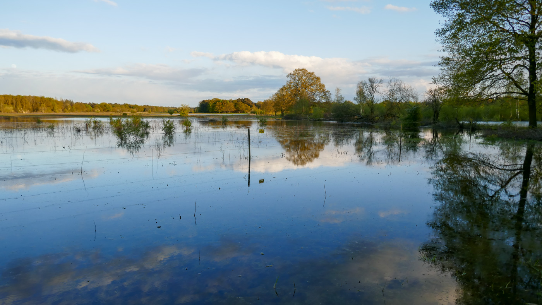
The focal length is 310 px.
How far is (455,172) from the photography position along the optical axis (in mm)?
11266

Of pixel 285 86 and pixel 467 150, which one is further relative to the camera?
pixel 285 86

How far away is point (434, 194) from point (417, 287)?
17.3 feet

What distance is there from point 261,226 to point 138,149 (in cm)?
1284

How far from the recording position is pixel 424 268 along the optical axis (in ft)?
14.7

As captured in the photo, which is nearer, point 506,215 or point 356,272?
point 356,272

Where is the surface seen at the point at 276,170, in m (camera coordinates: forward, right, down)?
(11.87, 0.22, 0.67)

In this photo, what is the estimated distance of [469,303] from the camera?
366cm

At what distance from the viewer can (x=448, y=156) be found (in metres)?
15.4

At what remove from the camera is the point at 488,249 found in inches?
197

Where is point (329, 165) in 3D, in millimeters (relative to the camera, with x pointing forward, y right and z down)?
(12891, 2441, 540)

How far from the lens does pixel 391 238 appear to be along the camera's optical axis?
5.57 meters

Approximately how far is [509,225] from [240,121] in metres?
51.7

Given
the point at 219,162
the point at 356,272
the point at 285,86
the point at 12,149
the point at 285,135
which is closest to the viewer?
the point at 356,272

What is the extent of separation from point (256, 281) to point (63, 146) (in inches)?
699

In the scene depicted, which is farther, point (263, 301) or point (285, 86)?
point (285, 86)

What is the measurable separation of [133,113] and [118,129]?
1829 inches

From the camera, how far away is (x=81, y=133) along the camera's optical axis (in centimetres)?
2530

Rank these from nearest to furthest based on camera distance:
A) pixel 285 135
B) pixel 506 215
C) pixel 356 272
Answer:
pixel 356 272
pixel 506 215
pixel 285 135

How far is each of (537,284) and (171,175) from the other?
957cm

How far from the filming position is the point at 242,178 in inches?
413

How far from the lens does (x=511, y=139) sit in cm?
2189

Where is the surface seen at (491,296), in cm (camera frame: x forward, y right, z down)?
(377, 268, 176)
